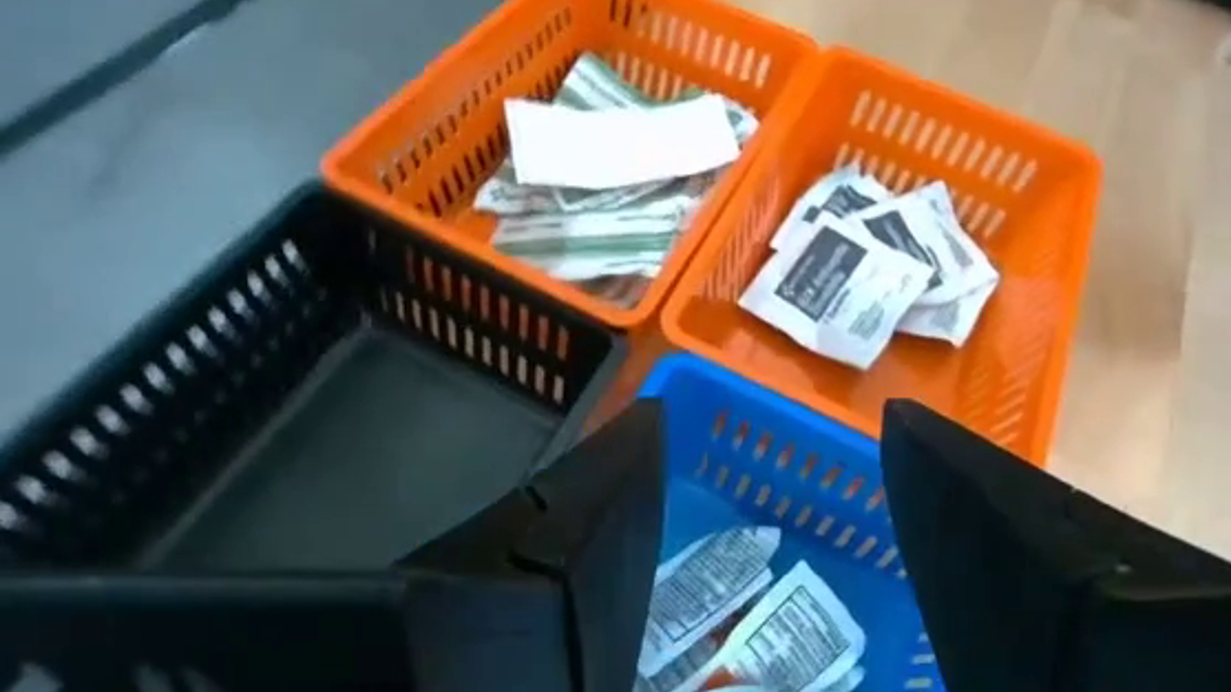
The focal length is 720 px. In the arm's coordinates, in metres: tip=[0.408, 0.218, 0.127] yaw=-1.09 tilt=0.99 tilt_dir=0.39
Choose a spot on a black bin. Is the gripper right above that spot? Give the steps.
Black bin: at (264, 454)
Going straight down, the gripper lands at: (697, 614)
Offset right in the image ≈ -0.134 m
Offset up in the image ≈ 0.044 m
Image right, in the arm's axes = (cos(yaw), sin(yaw)) = (cos(-1.09), sin(-1.09)) = (0.462, -0.887)
Image up, in the arm's axes = (-sin(yaw), cos(yaw)) = (0.887, 0.462)
Move = offset right × image right + offset up × image up = -0.134 × (0.462, -0.887) + 0.044 × (0.887, 0.462) = (-0.023, 0.139) m
Target = tip + move = (0.408, 0.218) + (-0.023, 0.139) = (0.385, 0.357) m
Length of the move = √((-0.023)² + 0.139²) = 0.141 m
Lined up (within 0.02 m)? 0.141 ≥ 0.02, so no
